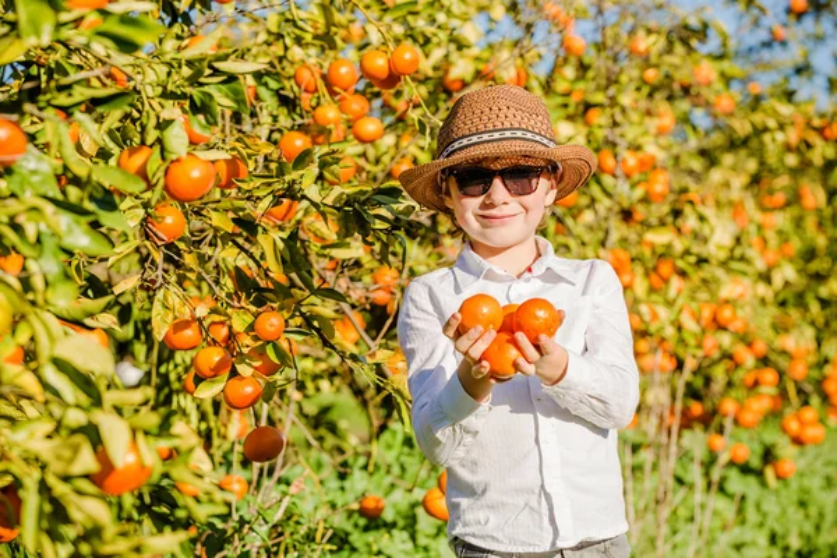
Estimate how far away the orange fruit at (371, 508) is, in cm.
266.7
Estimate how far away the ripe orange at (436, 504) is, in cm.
227.9
